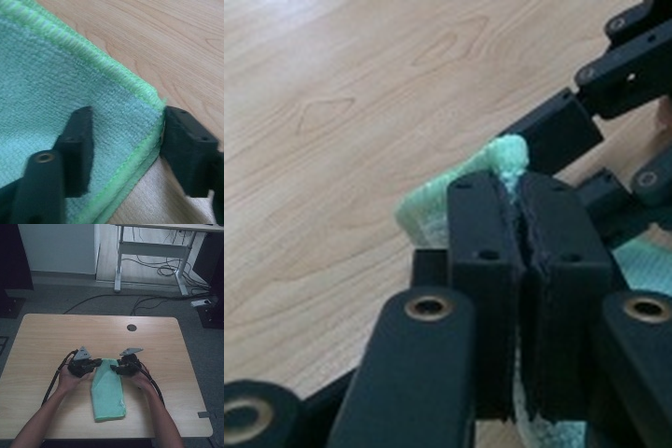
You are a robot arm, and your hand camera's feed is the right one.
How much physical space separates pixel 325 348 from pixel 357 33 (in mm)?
179

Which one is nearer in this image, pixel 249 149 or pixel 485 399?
pixel 485 399

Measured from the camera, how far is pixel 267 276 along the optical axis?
0.611 feet

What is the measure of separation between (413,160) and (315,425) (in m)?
0.165

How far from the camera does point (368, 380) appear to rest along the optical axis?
0.060 m

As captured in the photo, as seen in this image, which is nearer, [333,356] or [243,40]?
[333,356]

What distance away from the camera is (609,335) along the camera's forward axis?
68 mm

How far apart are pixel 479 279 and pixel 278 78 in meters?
0.212

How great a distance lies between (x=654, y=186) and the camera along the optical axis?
0.480ft

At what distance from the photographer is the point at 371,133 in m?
0.237

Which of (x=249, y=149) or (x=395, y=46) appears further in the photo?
(x=395, y=46)

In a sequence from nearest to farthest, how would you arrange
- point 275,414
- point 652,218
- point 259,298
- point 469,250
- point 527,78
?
point 275,414
point 469,250
point 652,218
point 259,298
point 527,78

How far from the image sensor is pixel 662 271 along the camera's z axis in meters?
0.175

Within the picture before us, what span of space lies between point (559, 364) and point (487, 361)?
10 mm

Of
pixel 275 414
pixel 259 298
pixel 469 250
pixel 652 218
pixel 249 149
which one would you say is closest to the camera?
pixel 275 414

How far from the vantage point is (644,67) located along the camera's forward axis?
7.40 inches

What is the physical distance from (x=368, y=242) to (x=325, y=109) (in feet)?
0.254

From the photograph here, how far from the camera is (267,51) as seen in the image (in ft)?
0.902

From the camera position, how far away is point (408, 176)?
0.221 metres

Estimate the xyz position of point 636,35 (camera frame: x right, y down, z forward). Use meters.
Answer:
(0.066, -0.066, 0.199)

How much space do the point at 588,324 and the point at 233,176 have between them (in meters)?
0.174

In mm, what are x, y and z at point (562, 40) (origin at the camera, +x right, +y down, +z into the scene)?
(59, -93, 293)

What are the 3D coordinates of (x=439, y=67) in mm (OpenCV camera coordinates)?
(-3, -73, 272)
